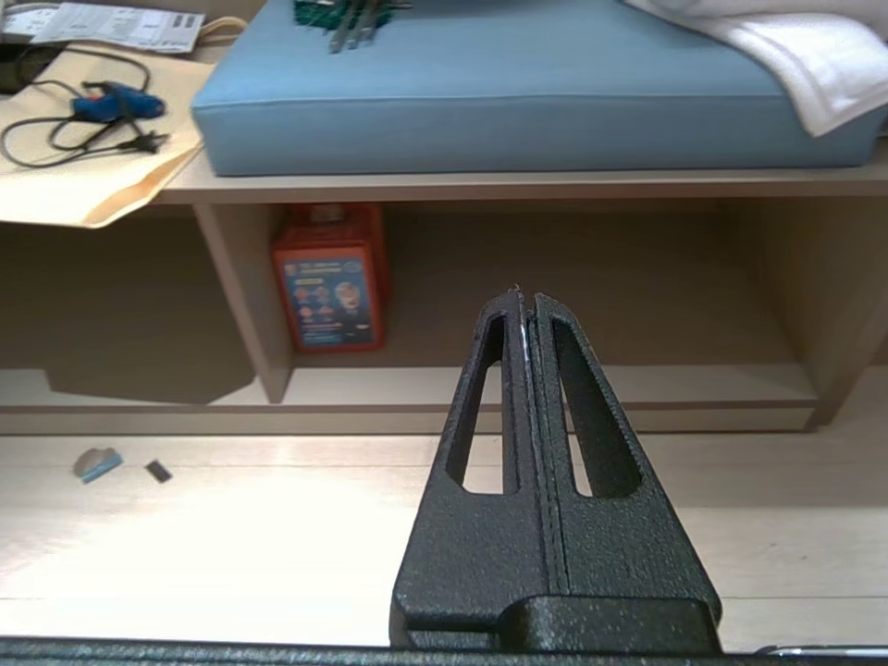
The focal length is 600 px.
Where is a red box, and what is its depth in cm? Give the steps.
Position in the image: (325, 262)
Opposite edges: (279, 291), (377, 282)
Size in pixels = √((377 - 279)² + (291 - 282)²) = 98 px
True size ≈ 14.1 cm
Distance = focal length · true size / size in pixels = 600 · 14.1 / 98 = 86.3 cm
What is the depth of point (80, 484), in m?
0.85
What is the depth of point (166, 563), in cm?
76.4
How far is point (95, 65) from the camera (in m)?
0.82
